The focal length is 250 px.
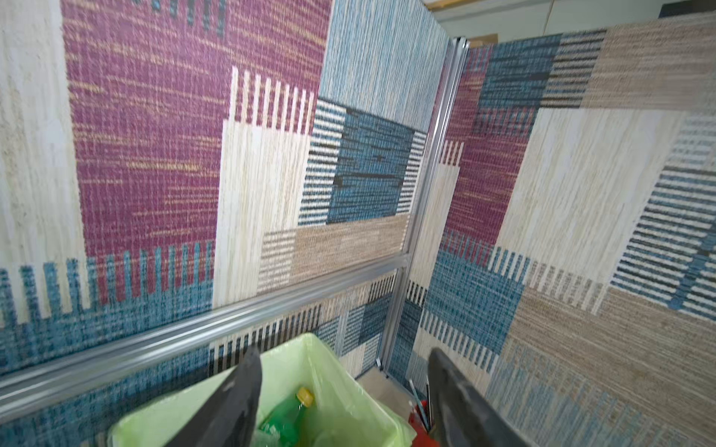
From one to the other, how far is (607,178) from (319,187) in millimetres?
541

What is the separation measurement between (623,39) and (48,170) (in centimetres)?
83.5

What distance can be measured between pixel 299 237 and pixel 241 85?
25.1 centimetres

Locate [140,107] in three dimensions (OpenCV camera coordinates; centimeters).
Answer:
(-21.0, -10.5, 26.0)

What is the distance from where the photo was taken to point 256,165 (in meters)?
0.367

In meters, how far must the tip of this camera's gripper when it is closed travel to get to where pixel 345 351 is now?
0.703

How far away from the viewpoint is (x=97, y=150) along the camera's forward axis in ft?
0.816

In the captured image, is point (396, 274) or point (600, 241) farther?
point (396, 274)

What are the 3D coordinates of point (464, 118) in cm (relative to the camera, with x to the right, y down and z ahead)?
(31.1, -23.6, 64.6)

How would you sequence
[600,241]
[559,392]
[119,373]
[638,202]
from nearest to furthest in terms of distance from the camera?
[119,373] → [638,202] → [600,241] → [559,392]

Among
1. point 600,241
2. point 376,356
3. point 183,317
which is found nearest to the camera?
point 183,317

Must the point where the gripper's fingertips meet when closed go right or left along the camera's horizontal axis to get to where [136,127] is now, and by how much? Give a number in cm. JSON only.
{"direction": "left", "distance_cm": 21.6}

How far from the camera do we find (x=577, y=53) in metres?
0.485

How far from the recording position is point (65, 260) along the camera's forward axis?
259 mm

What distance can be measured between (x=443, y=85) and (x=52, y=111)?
705 millimetres

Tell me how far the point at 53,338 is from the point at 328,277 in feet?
1.273

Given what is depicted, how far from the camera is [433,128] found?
0.671m

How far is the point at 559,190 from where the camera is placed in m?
0.520

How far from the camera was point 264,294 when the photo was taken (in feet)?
1.515

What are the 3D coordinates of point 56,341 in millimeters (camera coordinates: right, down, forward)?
(-318, 131, 277)

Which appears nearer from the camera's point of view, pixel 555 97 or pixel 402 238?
pixel 555 97

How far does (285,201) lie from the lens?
1.390ft

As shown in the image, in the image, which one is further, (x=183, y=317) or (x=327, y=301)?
(x=327, y=301)

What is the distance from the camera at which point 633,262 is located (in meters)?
0.455

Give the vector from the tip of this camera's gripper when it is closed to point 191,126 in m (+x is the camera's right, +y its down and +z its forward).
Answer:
(-0.178, -0.150, 0.202)

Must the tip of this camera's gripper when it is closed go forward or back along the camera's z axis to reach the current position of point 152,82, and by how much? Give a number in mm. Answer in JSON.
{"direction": "forward", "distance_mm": 165}

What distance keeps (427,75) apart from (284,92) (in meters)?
0.401
